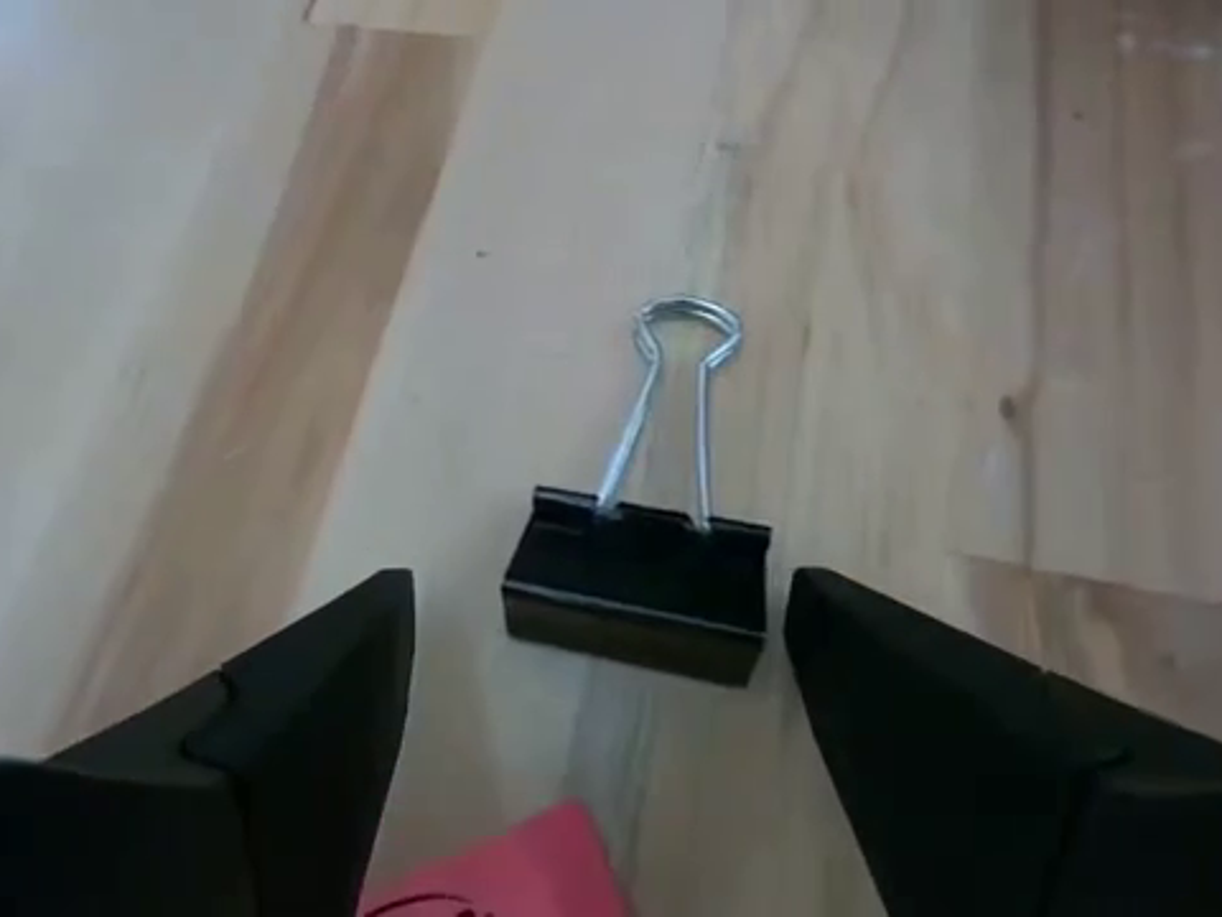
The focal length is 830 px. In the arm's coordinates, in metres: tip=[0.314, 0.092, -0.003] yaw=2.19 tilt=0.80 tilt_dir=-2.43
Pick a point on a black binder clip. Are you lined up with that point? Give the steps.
Black binder clip: at (637, 571)
Where the gripper would land if lowered straight down: (608, 610)
Gap right in the image ≈ 0.004 m
Gap up in the image ≈ 0.003 m
Image right, in the arm's axes = (cos(yaw), sin(yaw)) = (cos(2.19), sin(2.19)) = (-0.580, 0.814)
Image up, in the arm's axes = (-sin(yaw), cos(yaw)) = (-0.814, -0.580)
Move = gap right * image right + gap up * image up = 0.004 * (-0.580, 0.814) + 0.003 * (-0.814, -0.580) = (-0.005, 0.002) m
Goal = tip + move = (0.314, 0.092) + (-0.005, 0.002) = (0.309, 0.094) m
Length of the move = sqrt((-0.005)^2 + 0.002^2) = 0.005 m
Lined up (within 0.02 m)? 0.005 < 0.02, so yes
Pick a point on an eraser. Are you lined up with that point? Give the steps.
Eraser: at (490, 872)
Where the gripper would land if lowered straight down: (608, 610)
Gap right in the image ≈ -0.016 m
Gap up in the image ≈ -0.031 m
Image right, in the arm's axes = (cos(yaw), sin(yaw)) = (cos(2.19), sin(2.19)) = (-0.580, 0.814)
Image up, in the arm's axes = (-sin(yaw), cos(yaw)) = (-0.814, -0.580)
Move = gap right * image right + gap up * image up = -0.016 * (-0.580, 0.814) + (-0.031) * (-0.814, -0.580) = (0.035, 0.005) m
Goal = tip + move = (0.314, 0.092) + (0.035, 0.005) = (0.349, 0.097) m
Length of the move = sqrt(0.035^2 + 0.005^2) = 0.035 m
Lined up (within 0.02 m)? 0.035 >= 0.02, so no
